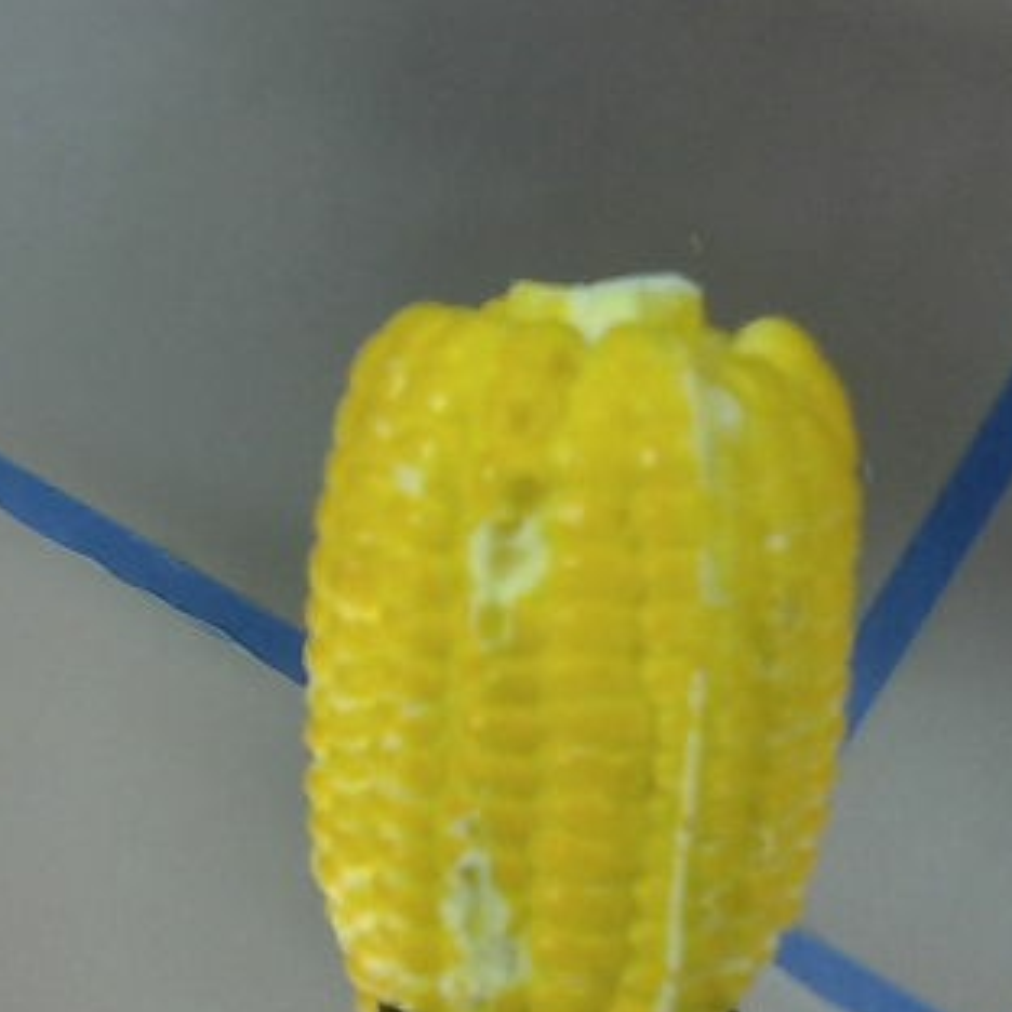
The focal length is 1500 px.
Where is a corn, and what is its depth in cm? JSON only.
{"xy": [582, 614], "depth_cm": 11.6}
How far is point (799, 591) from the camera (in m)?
0.120
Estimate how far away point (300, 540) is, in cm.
28.7
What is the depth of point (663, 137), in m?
0.268
